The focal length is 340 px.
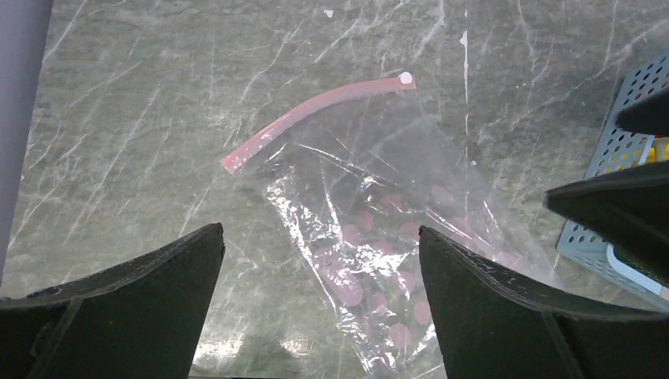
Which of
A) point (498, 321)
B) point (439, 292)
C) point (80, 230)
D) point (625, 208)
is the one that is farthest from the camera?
point (80, 230)

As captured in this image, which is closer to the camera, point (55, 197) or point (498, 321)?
point (498, 321)

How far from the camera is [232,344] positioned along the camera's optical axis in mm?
365

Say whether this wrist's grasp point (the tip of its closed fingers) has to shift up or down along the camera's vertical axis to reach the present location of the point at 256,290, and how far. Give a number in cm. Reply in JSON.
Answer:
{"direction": "down", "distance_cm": 9.2}

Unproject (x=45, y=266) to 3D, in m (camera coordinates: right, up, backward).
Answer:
(-0.306, -0.079, -0.358)

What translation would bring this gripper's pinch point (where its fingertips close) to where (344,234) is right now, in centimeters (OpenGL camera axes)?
(1.8, -3.2, -24.2)

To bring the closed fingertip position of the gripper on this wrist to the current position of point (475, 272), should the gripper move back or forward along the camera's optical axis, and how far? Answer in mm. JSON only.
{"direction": "back", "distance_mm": 58}

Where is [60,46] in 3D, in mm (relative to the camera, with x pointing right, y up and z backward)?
(-316, 168, -389)

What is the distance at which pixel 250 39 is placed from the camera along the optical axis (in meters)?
0.411

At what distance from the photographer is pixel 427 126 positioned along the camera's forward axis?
0.418 metres

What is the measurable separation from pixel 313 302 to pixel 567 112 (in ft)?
1.321

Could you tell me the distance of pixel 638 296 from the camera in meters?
0.413

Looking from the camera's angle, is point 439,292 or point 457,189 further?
point 457,189

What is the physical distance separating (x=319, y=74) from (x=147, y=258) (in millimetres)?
353

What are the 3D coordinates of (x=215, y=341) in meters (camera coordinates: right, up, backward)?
(-0.127, -0.161, -0.364)

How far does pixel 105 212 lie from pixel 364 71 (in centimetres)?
33.9

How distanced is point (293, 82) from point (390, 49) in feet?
0.427

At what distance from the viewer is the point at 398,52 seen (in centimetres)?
42.8

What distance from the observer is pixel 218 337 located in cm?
36.5

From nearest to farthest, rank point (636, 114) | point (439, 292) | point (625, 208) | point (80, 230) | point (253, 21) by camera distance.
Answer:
point (439, 292)
point (625, 208)
point (636, 114)
point (80, 230)
point (253, 21)

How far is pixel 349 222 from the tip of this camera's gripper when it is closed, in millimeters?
247

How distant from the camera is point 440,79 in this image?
0.428 metres

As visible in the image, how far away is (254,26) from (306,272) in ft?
0.987

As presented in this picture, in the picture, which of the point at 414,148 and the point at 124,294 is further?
the point at 414,148

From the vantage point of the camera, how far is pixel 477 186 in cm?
41.4

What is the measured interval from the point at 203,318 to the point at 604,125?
0.530 m

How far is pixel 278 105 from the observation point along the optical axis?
40.4cm
